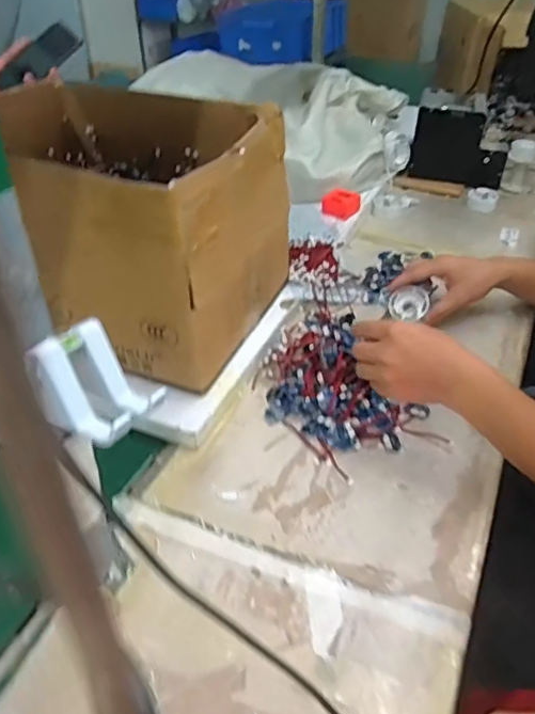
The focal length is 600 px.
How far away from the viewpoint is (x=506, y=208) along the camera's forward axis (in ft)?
3.65

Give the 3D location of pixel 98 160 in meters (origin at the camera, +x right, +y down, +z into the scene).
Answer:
(-0.240, -0.280, 0.866)

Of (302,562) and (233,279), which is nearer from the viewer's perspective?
(302,562)

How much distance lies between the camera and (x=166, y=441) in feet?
2.25

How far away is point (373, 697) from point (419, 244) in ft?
2.38

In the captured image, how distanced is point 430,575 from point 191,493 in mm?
248

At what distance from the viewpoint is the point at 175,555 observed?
1.854 feet

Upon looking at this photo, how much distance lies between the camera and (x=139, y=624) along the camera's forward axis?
516 millimetres

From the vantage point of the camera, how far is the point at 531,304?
2.785ft

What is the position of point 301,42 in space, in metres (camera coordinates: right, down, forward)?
(0.101, -0.931, 1.792)

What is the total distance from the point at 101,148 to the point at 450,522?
67.0 centimetres

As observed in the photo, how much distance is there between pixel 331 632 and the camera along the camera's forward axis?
1.678ft

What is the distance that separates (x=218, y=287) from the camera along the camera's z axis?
66.2 cm

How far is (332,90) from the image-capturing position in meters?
1.16

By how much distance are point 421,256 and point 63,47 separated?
0.69 metres

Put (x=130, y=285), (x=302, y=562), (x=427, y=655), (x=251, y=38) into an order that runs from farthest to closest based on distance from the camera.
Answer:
1. (x=251, y=38)
2. (x=130, y=285)
3. (x=302, y=562)
4. (x=427, y=655)

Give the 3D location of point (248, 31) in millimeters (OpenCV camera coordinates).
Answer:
(-57, -966, 1800)

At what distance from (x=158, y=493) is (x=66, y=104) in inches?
21.66

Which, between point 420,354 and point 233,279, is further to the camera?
point 233,279

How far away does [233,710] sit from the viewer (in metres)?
0.47

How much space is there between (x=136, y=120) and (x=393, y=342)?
0.48m

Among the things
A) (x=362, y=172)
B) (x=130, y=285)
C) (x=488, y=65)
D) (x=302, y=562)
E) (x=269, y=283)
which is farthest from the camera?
(x=488, y=65)

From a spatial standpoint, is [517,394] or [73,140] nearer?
[517,394]
